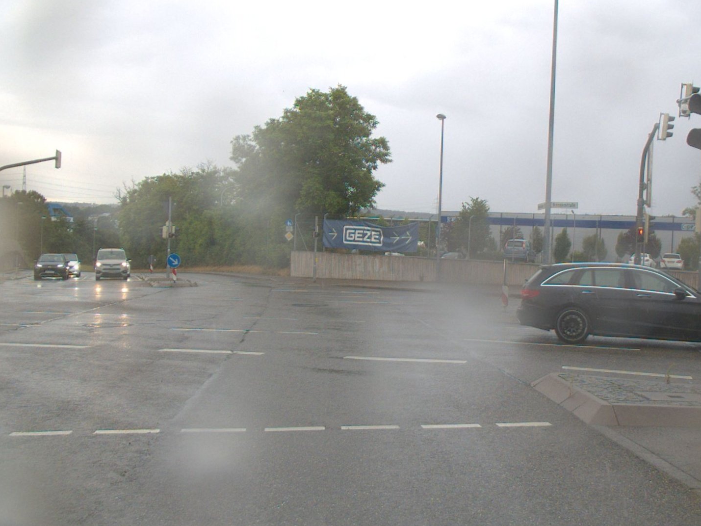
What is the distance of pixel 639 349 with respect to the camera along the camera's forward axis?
13.5 m

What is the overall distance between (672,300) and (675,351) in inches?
40.4

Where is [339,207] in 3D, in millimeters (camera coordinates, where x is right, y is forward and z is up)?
(-688, 48875, 3273)

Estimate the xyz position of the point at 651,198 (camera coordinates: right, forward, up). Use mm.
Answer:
(12107, 31497, 2462)

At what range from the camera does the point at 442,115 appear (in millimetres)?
38654

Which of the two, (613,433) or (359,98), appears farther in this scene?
(359,98)

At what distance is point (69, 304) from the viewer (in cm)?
2372

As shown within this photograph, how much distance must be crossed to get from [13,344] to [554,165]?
13.0m

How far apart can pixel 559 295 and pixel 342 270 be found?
30.1 meters

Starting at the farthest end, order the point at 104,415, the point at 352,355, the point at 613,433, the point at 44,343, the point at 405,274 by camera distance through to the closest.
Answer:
the point at 405,274
the point at 44,343
the point at 352,355
the point at 104,415
the point at 613,433

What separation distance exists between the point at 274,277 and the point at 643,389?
37736 millimetres

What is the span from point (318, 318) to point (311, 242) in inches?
1190

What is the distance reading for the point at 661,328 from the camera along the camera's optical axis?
1400 centimetres

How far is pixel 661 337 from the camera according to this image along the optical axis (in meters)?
14.1

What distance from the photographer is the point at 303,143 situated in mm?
49405

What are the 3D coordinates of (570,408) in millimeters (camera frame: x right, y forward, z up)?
(2170, 7754, -1368)

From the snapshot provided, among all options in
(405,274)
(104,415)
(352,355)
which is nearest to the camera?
(104,415)

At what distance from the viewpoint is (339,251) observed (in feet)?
162

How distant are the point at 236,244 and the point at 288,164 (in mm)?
19785

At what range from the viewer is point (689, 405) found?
7.43 m

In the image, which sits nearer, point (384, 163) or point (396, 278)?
point (396, 278)

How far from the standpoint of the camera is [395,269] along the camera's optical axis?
41552 millimetres

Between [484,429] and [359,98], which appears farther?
[359,98]
